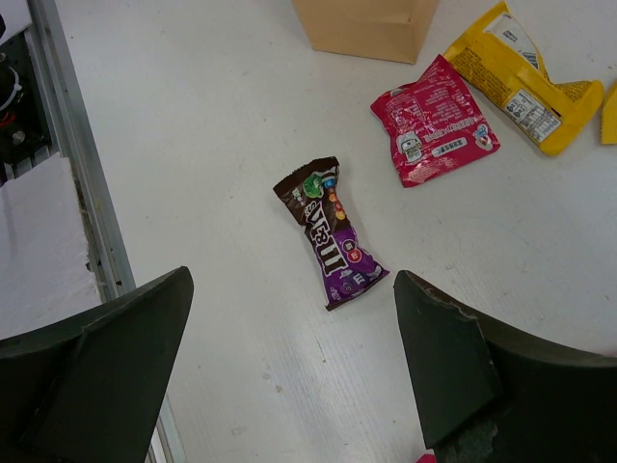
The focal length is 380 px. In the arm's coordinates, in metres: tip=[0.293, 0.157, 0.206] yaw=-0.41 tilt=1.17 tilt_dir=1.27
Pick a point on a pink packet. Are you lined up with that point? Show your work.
Pink packet: at (434, 133)
Spot straight below the gripper: (356, 314)
Gap right in the image ≈ 0.075 m
Gap up in the image ≈ 0.155 m
Image right, in the arm's axes = (cos(yaw), sin(yaw)) = (cos(-0.41), sin(-0.41)) = (0.917, -0.399)
Image up, in the arm's axes = (-sin(yaw), cos(yaw)) = (0.399, 0.917)
Move = gap right × image right + gap up × image up = 0.075 × (0.917, -0.399) + 0.155 × (0.399, 0.917) = (0.131, 0.112) m
Target = tip + move = (0.293, 0.157) + (0.131, 0.112) = (0.424, 0.269) m
Length of the move = √(0.131² + 0.112²) = 0.172 m
Lined up (within 0.02 m)? 0.172 ≥ 0.02, so no
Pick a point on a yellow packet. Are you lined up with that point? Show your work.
Yellow packet: at (516, 81)
Spot straight below the gripper: (356, 314)
Gap right in the image ≈ 0.141 m
Gap up in the image ≈ 0.183 m
Image right, in the arm's axes = (cos(yaw), sin(yaw)) = (cos(-0.41), sin(-0.41)) = (0.917, -0.399)
Image up, in the arm's axes = (-sin(yaw), cos(yaw)) = (0.399, 0.917)
Move = gap right × image right + gap up × image up = 0.141 × (0.917, -0.399) + 0.183 × (0.399, 0.917) = (0.202, 0.112) m
Target = tip + move = (0.293, 0.157) + (0.202, 0.112) = (0.495, 0.269) m
Length of the move = √(0.202² + 0.112²) = 0.231 m
Lined up (within 0.02 m)? 0.231 ≥ 0.02, so no
